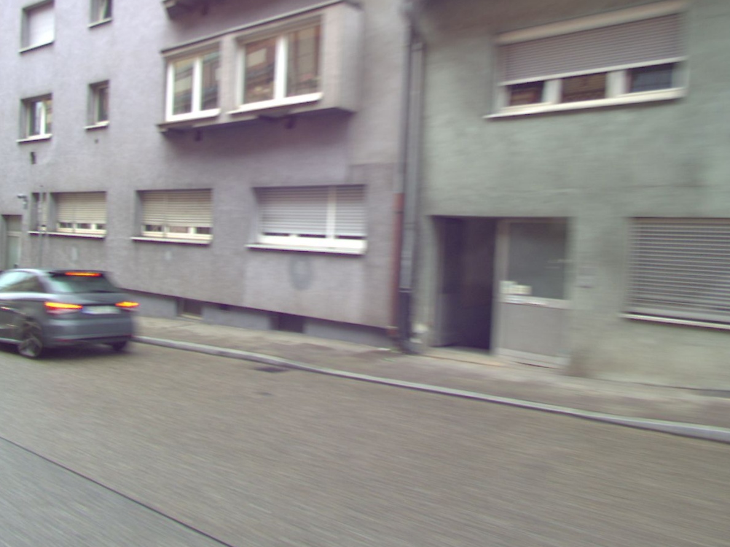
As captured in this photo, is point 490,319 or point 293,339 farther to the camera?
point 490,319

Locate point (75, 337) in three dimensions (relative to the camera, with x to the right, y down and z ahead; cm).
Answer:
(-396, 86, 810)

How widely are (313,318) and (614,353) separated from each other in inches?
207

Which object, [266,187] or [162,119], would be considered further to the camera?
[162,119]

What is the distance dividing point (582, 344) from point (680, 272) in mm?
1434

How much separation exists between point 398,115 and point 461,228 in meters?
2.15

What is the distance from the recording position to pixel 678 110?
764 cm

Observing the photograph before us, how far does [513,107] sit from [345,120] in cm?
300

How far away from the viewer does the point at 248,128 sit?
12.3 meters

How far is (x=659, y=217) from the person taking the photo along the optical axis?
7853 mm

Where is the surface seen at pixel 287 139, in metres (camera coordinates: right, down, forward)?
(-1.49, -2.52, 11.62)

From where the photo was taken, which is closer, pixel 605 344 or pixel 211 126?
pixel 605 344

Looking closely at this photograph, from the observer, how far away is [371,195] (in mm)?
10421

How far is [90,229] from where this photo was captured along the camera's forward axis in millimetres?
16187

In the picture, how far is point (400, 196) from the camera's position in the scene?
992cm

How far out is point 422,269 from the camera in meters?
9.86

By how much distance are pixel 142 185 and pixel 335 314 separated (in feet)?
22.0

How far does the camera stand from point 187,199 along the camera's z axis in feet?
45.4

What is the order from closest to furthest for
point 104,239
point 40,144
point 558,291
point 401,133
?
point 558,291
point 401,133
point 104,239
point 40,144

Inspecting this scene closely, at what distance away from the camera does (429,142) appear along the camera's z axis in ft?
31.8

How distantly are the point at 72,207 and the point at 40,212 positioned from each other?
3.43 feet

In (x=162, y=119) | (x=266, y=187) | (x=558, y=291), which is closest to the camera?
(x=558, y=291)

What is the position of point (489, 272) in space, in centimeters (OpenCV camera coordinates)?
(242, -3, 1232)
